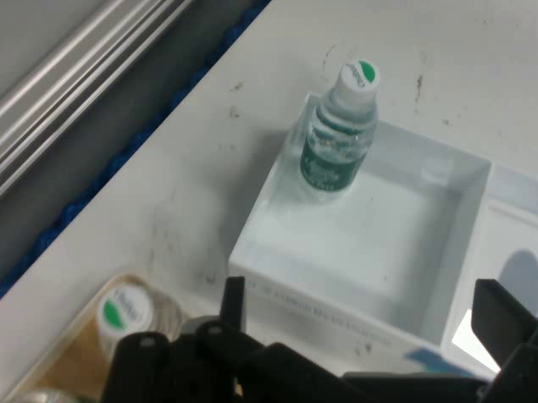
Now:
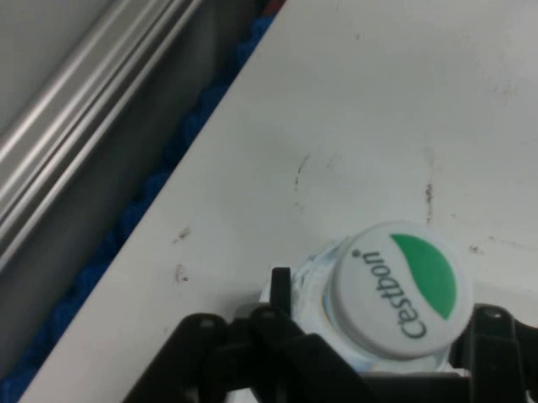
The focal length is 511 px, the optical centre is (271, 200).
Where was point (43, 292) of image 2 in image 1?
[107, 143]
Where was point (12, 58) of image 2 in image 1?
out of view
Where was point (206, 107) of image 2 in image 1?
[247, 23]
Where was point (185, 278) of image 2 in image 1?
[237, 115]
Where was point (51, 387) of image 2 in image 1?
[138, 171]
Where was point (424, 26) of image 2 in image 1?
out of view
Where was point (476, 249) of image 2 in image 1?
[447, 122]
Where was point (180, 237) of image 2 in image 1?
[235, 88]
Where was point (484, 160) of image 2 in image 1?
[463, 64]
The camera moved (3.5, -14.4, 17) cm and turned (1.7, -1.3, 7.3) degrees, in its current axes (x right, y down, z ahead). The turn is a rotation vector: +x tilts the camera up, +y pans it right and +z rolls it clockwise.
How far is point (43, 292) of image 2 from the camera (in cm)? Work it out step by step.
In image 1: (107, 143)
Lens distortion: small
With the camera's turn undone = (107, 143) rotated by (-1.7, 1.3, -7.3) degrees = (115, 179)
Disparity in y = 179 - 292 = -113 px
Pixels from centre = 179 - 200 = -21 px
Depth = (focal length · move down - pixels from centre · move ahead) / disparity = (511 · (-14.4) - (-21) · 17) / (-113) = (-7358.4 - (-357)) / (-113) = -7001.4 / (-113) = 62.0 cm
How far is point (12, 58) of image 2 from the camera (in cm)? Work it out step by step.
In image 1: out of view, so can't triangulate
Depth by eye ≈ 51.8 cm
